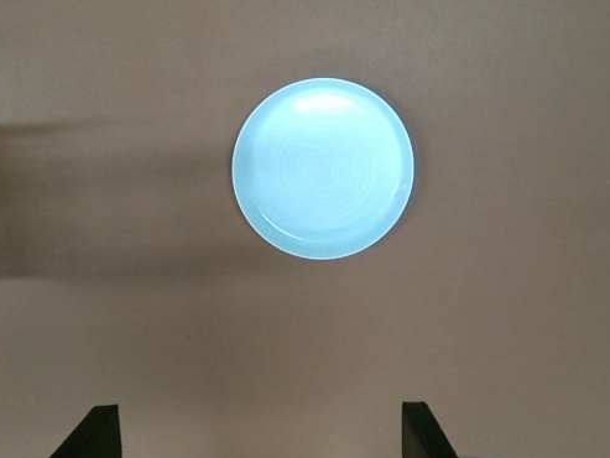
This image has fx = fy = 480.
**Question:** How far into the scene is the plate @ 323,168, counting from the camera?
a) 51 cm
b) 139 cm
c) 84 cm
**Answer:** a

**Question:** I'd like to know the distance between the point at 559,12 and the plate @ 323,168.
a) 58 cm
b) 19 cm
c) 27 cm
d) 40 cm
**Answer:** c

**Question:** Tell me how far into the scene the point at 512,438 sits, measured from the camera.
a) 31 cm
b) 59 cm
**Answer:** b

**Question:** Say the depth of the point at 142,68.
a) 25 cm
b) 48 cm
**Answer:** b

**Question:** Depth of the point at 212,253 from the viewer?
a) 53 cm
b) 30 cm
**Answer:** a

